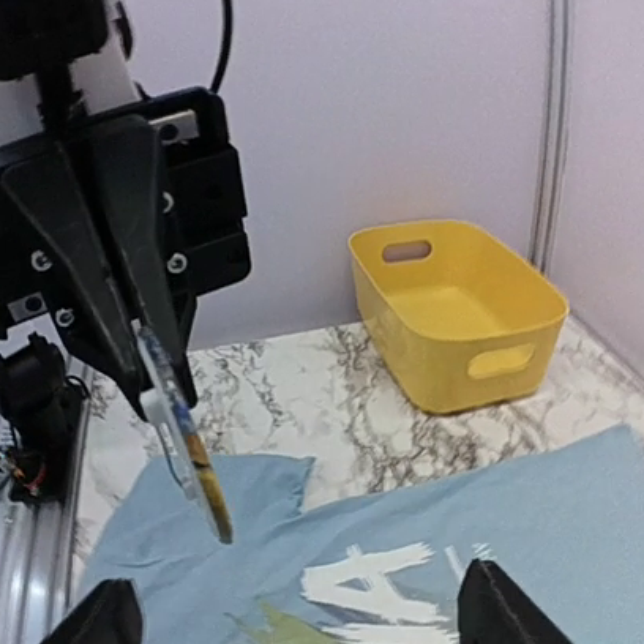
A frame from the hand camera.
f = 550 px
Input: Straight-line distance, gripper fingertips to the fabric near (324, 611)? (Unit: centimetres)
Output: roughly 36.6 centimetres
